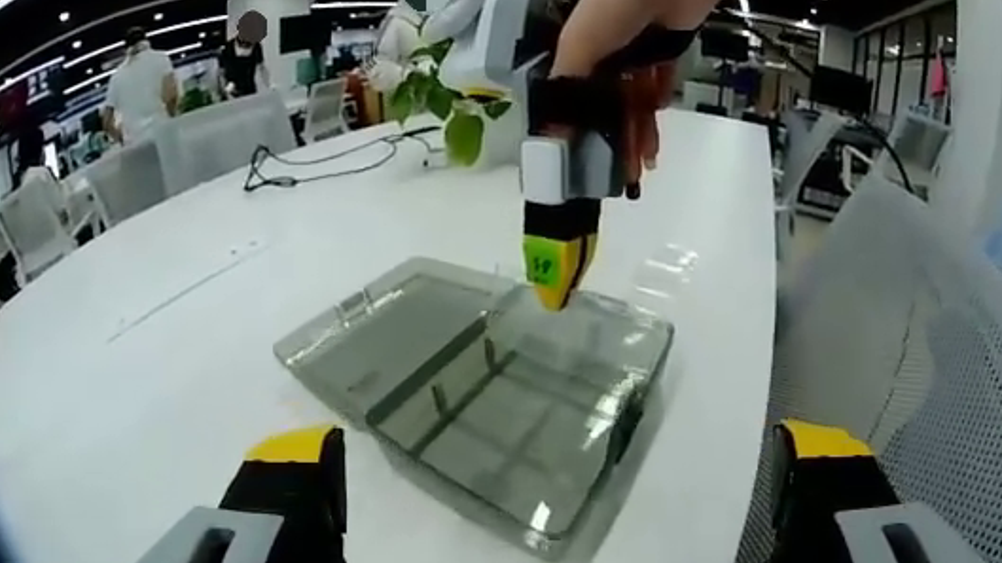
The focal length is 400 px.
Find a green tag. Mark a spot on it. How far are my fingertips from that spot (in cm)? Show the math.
Where the fingertips would meet: pixel (566, 442), depth ≈ 11.6 cm
Green tag: pixel (542, 253), depth ≈ 20.5 cm
Forward = object depth − fingertip depth = 20.5 − 11.6 = 8.9 cm
Right of the fingertips ≈ -1.0 cm
Down from the fingertips ≈ -6.0 cm
Distance = √(forward² + right² + down²) = √(8.9² + (-1.0)² + (-6.0)²) = 10.8 cm
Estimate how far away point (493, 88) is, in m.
0.205
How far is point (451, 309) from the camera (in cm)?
29.3
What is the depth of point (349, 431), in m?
0.212
